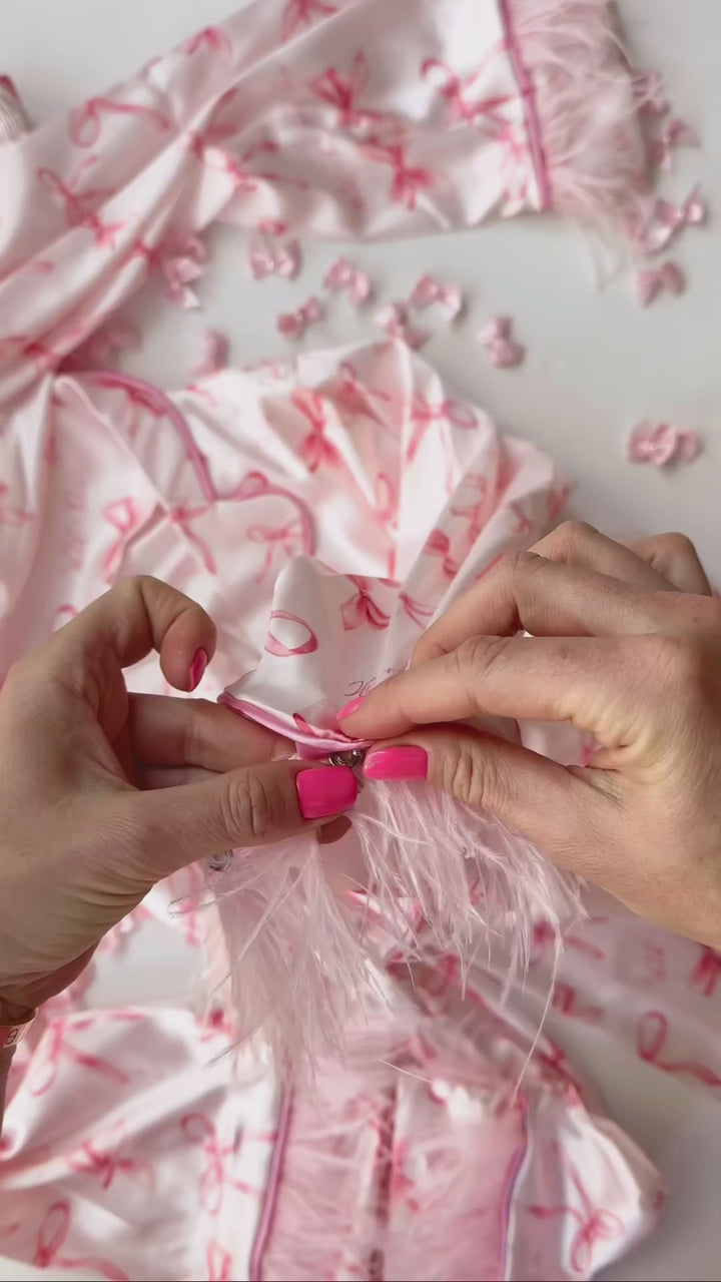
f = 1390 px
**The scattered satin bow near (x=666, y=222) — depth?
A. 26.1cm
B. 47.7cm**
B. 47.7cm

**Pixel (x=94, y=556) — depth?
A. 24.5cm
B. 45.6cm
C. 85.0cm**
B. 45.6cm

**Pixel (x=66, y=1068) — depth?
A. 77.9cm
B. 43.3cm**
B. 43.3cm

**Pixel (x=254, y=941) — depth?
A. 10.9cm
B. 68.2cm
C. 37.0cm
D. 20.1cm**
C. 37.0cm

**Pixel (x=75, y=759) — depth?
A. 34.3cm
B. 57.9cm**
A. 34.3cm

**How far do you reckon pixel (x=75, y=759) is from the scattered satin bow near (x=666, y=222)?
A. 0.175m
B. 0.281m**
B. 0.281m

